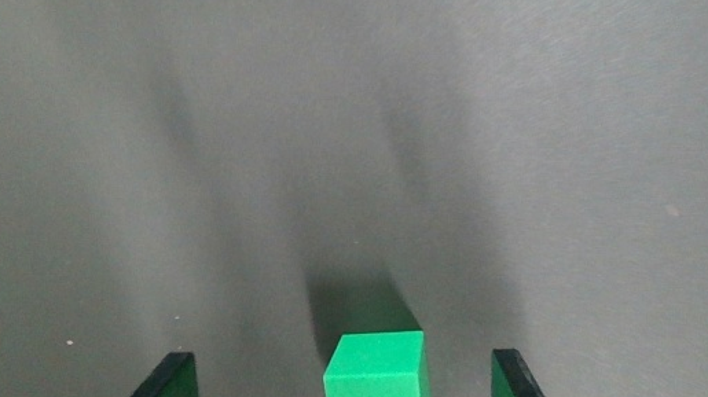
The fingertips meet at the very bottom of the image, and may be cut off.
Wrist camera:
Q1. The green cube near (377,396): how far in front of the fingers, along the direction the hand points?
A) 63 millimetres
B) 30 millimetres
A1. B

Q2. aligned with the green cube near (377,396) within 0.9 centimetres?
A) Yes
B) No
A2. B

